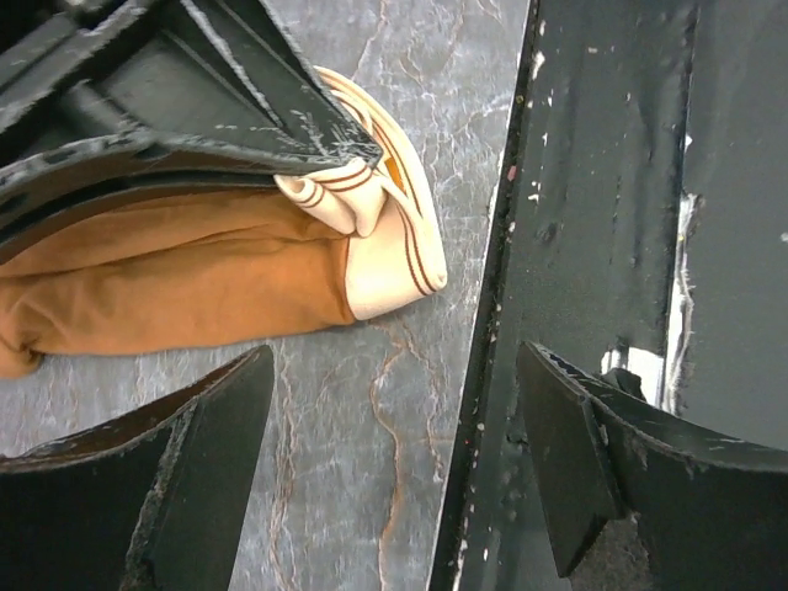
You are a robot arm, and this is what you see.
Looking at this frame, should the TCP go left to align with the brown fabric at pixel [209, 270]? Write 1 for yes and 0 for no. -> 1
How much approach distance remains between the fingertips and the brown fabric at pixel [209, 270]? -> 4.6 centimeters
